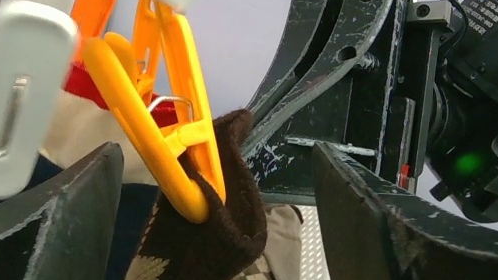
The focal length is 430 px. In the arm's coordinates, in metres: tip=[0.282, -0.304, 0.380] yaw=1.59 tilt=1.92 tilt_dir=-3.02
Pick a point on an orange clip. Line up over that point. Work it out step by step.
Orange clip: pixel (165, 129)
Spot straight below the gripper: (216, 154)
Gap right in the image ≈ -0.020 m
Gap up in the image ≈ -0.026 m (measured parallel to the ground, though from here the point appears above the landing spot)
Image right, in the arm's axes = (cos(yaw), sin(yaw)) = (cos(1.59), sin(1.59)) = (-0.019, 1.000)
Image up, in the arm's axes = (-sin(yaw), cos(yaw)) = (-1.000, -0.019)
Move = gap right × image right + gap up × image up = -0.020 × (-0.019, 1.000) + (-0.026) × (-1.000, -0.019) = (0.026, -0.020) m
Target = tip + move = (0.282, -0.304) + (0.026, -0.020) = (0.308, -0.324) m
Length of the move = √(0.026² + (-0.020)²) = 0.033 m
Lined up before moving (within 0.02 m)? 0.033 ≥ 0.02, so no
